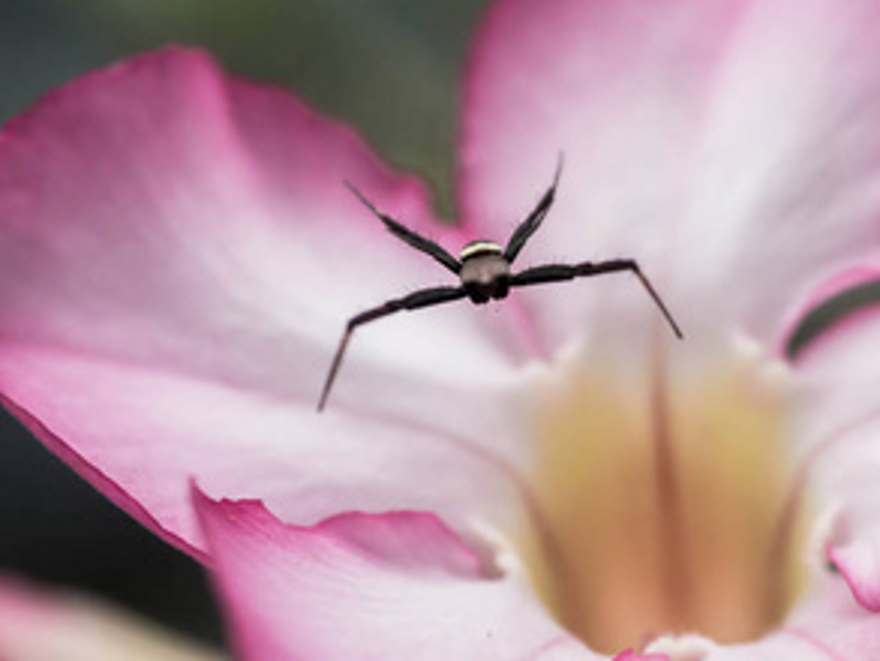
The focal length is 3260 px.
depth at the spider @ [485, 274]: 0.147 m.
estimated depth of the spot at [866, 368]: 0.168 m.
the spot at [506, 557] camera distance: 0.163 m.
